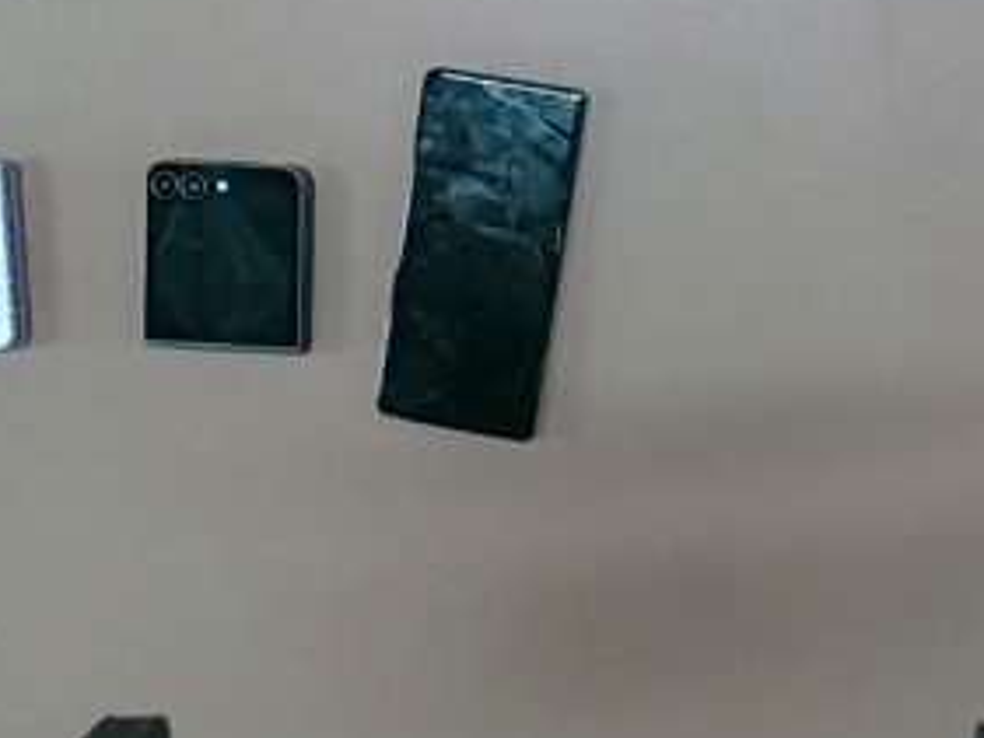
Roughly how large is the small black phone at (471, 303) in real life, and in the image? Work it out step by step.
True size ≈ 15.6 cm
Opposite edges: (451, 429), (507, 80)
Apparent size = sqrt((507 - 451)^2 + (429 - 80)^2) = 353 px
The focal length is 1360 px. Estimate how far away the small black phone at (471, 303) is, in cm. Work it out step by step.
Distance from the camera = focal length * true size / apparent size = 1360 * 15.6 / 353 = 60.1 cm
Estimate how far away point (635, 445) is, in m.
0.610
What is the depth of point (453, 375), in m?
0.600
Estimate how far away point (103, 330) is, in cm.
61.9
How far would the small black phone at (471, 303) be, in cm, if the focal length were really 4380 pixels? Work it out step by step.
Distance from the camera = focal length * true size / apparent size = 4380 * 15.6 / 353 = 193.6 cm
